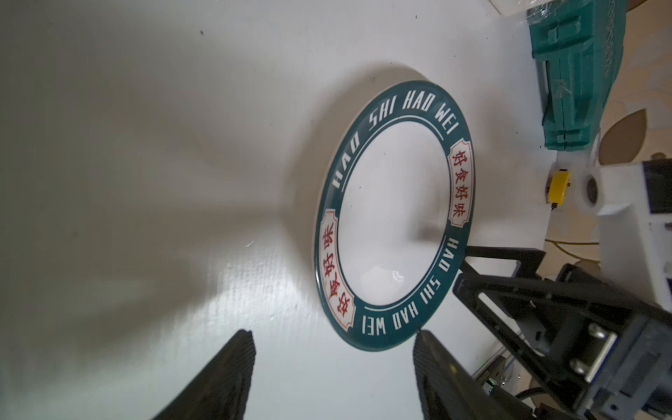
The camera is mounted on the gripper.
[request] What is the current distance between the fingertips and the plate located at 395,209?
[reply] Roughly 10.8 cm.
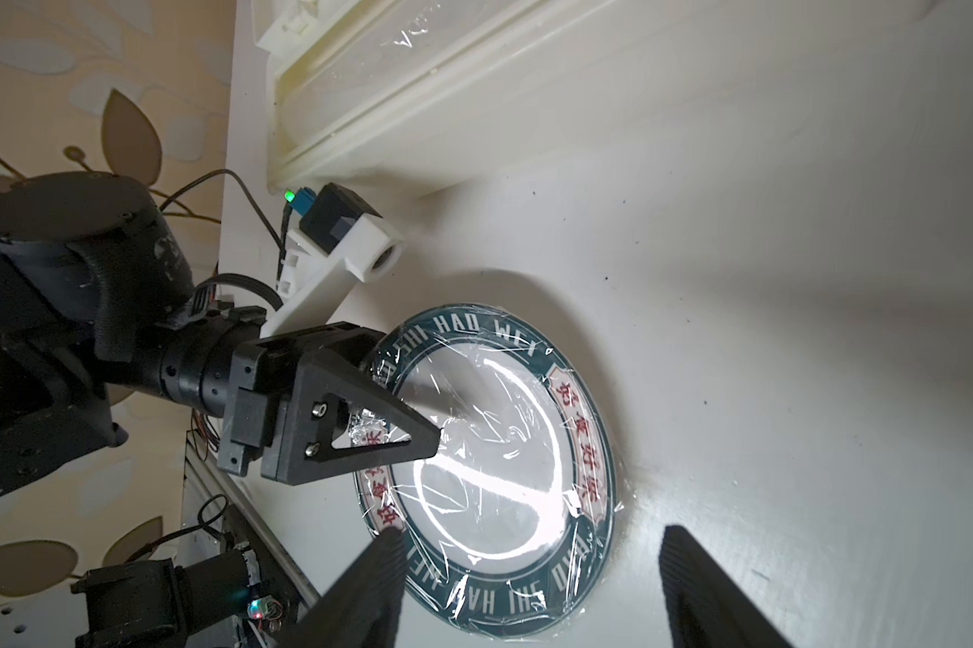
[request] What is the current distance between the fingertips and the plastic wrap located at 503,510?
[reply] Roughly 14.2 cm.
